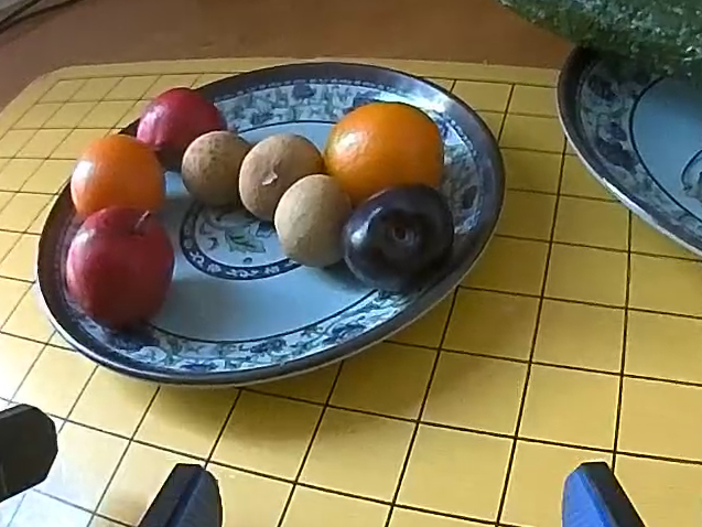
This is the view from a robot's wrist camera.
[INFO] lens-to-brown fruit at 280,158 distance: 8 in
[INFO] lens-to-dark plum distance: 6 in
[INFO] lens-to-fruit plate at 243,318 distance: 7 in
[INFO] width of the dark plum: 1 in
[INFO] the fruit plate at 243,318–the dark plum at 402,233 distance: 2 in
